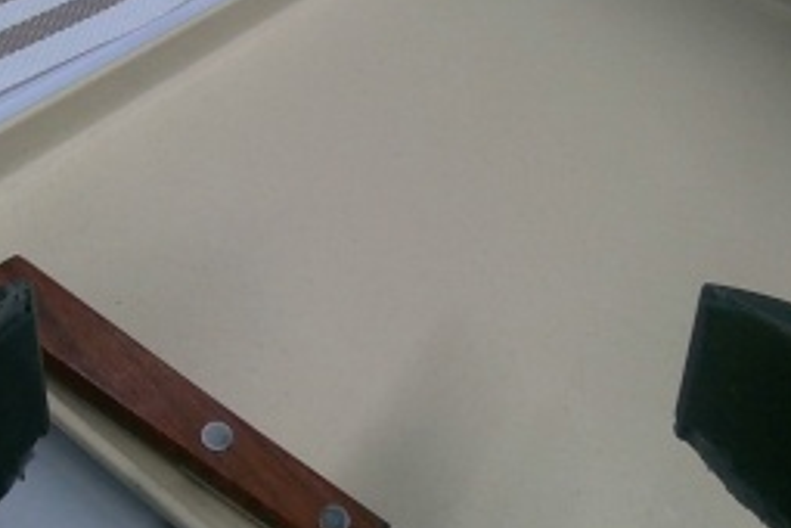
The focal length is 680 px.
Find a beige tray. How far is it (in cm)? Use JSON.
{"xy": [404, 194], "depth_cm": 20.0}
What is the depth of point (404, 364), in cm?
16.4
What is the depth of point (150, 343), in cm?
15.4
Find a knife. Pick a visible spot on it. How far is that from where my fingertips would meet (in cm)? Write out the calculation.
Where the fingertips would meet: at (358, 309), depth ≈ 11.4 cm
Knife: at (110, 371), depth ≈ 13.7 cm
Forward = object depth - fingertip depth = 13.7 - 11.4 = 2.3 cm
Right of the fingertips ≈ -4.8 cm
Down from the fingertips ≈ 1.4 cm
Distance = sqrt(forward^2 + right^2 + down^2) = sqrt(2.3^2 + (-4.8)^2 + 1.4^2) = 5.5 cm
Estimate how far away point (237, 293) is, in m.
0.167
